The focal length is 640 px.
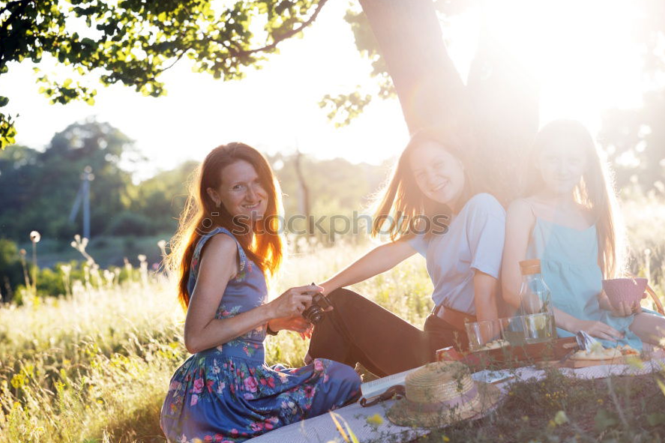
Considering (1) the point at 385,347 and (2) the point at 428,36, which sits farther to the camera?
(2) the point at 428,36

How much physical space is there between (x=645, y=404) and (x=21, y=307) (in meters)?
9.59

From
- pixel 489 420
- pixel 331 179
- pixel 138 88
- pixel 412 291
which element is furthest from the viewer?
pixel 331 179

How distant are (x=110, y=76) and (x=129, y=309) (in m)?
3.49

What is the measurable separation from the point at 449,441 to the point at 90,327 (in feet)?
17.7

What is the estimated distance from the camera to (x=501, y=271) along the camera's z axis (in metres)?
3.66

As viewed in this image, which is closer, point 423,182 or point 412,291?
point 423,182

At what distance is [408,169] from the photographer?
4148 mm

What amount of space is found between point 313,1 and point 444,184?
8.83 feet

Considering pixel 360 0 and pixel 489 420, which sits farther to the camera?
pixel 360 0

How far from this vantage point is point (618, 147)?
122 ft

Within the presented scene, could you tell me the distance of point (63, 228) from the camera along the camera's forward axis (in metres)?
47.4

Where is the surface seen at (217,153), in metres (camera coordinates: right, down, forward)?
(-0.66, -0.39, 3.69)

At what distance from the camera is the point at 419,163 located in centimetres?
398

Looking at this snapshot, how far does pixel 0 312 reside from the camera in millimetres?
9083

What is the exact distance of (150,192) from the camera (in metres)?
51.3

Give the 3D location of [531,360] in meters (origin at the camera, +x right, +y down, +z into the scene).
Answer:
(1.02, 0.71, 3.30)

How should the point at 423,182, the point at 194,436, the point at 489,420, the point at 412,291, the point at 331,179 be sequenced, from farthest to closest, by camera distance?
the point at 331,179
the point at 412,291
the point at 423,182
the point at 194,436
the point at 489,420

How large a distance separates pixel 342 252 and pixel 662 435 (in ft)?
24.2

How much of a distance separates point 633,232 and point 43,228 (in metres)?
47.0

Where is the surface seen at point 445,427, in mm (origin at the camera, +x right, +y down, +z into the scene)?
(491, 894, 2781)

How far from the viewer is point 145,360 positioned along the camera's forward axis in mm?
6186

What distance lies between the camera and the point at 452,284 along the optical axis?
155 inches
